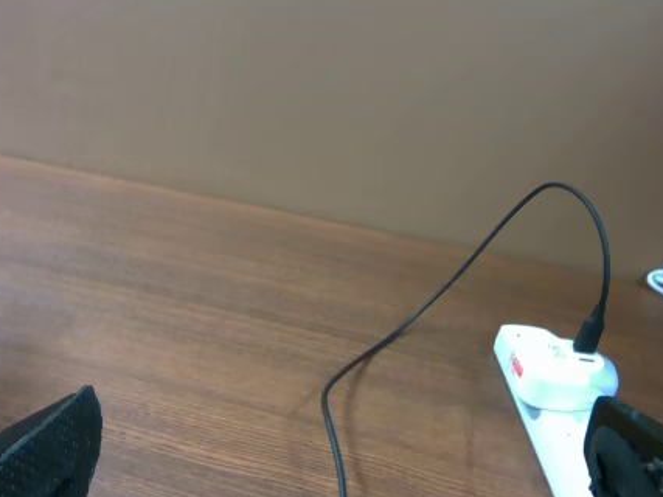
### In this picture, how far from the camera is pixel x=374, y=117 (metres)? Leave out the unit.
0.578

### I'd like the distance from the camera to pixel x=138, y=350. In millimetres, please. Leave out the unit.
377

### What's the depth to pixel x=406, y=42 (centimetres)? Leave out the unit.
53.8

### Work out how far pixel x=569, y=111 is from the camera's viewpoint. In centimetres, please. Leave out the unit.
54.1

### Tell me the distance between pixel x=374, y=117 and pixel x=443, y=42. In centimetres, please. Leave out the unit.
10.9

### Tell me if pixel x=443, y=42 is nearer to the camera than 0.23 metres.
no

